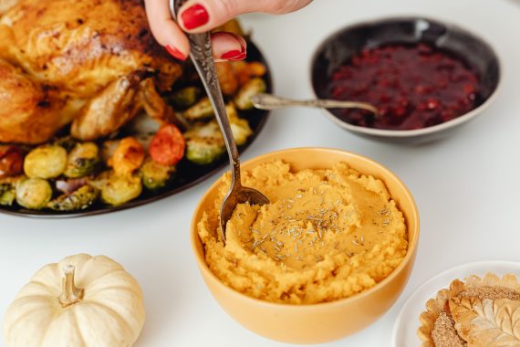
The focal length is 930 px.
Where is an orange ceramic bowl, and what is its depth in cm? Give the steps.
Location: (320, 312)
Opposite edges: (245, 327), (400, 181)
Size in the image = √((400 - 245)² + (327 - 181)²) = 213 px
Real size ≈ 13.2 cm
Depth = focal length · real size / size in the image = 930 · 13.2 / 213 = 57.6 cm
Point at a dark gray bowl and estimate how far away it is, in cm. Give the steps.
Location: (410, 36)
Opposite edges: (313, 61), (499, 72)
Size in the image = √((499 - 313)² + (72 - 61)²) = 186 px
Real size ≈ 16.0 cm
Depth = focal length · real size / size in the image = 930 · 16.0 / 186 = 80.0 cm
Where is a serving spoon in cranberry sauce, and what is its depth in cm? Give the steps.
Location: (311, 103)
Opposite edges: (251, 100), (377, 109)
Size in the image = √((377 - 251)² + (109 - 100)²) = 126 px
Real size ≈ 10.0 cm
Depth = focal length · real size / size in the image = 930 · 10.0 / 126 = 73.8 cm
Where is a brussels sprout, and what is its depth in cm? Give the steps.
Location: (75, 199)
Opposite edges: (46, 206), (98, 192)
Size in the image = √((98 - 46)² + (206 - 192)²) = 54 px
Real size ≈ 4.0 cm
Depth = focal length · real size / size in the image = 930 · 4.0 / 54 = 68.9 cm
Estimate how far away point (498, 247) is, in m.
0.67
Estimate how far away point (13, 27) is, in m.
0.76
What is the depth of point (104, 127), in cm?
74.0
